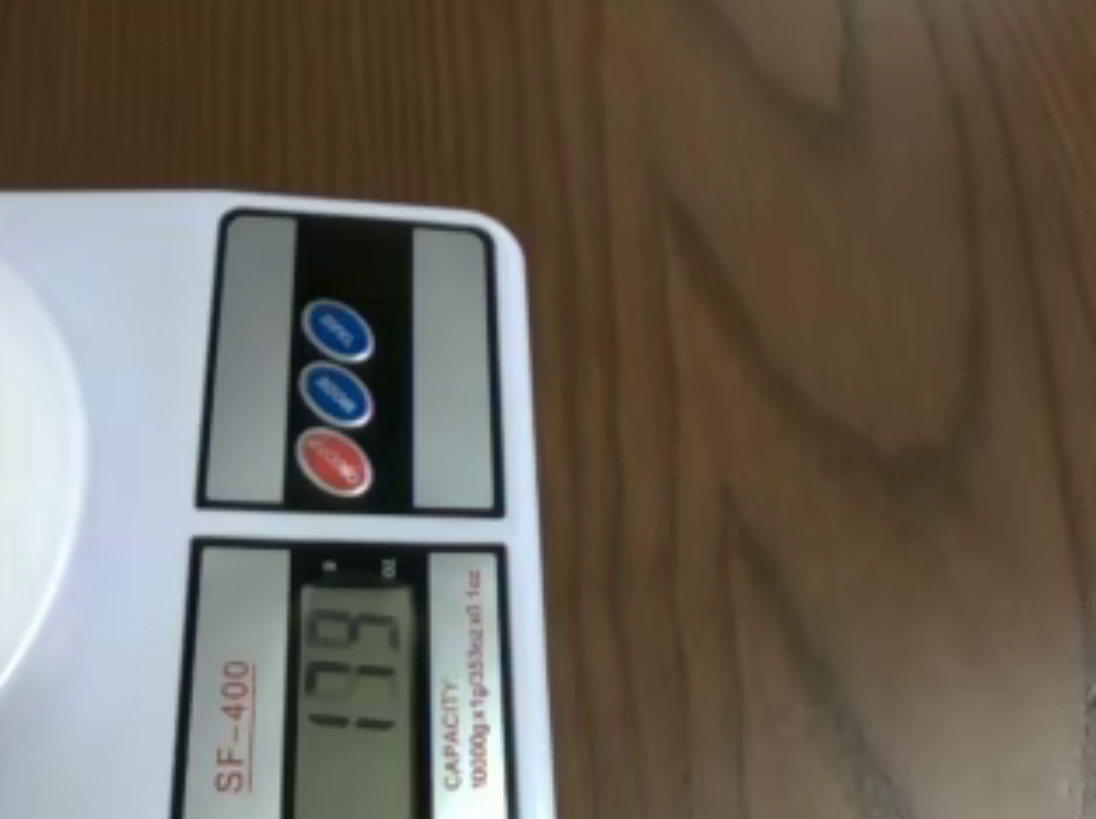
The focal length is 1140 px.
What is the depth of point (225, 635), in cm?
19.5
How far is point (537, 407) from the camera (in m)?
0.24
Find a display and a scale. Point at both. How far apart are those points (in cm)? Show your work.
Display: pixel (362, 624), depth ≈ 20.1 cm
Scale: pixel (197, 722), depth ≈ 18.8 cm
Gap across the image ≈ 3.0 cm
Depth gap = 20.1 - 18.8 = 1.3 cm
Straight-line distance = √(gap across the image² + depth gap²) = √(3.0² + 1.3²) = 3.3 cm
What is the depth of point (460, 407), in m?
0.22
